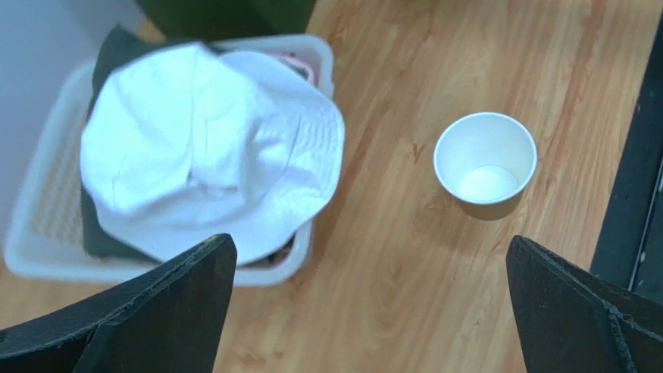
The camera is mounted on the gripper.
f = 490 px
Q1. What's the z-distance of the spot at pixel 101,261 from the camera in millimetres?
A1. 553

Q2. What's farther from the viewpoint: the spot at pixel 209,277 or the spot at pixel 441,350?
A2. spot at pixel 441,350

Q3. How far off is the spot at pixel 581,117 from whoever took this picture in millimetres?
A3. 497

Q4. Distance of the spot at pixel 523,146 relative to the spot at pixel 441,350 in millimetres?
A4. 205

Q5. Q: distance between the spot at pixel 97,277 and the spot at pixel 209,277 in millimetres?
A5. 417

Q6. camera to the spot at pixel 97,277 distance pls
Use millimetres.
A6. 493

Q7. Length of the straight line joining the spot at pixel 420,318 and the spot at pixel 581,117 in millimetres?
A7. 269

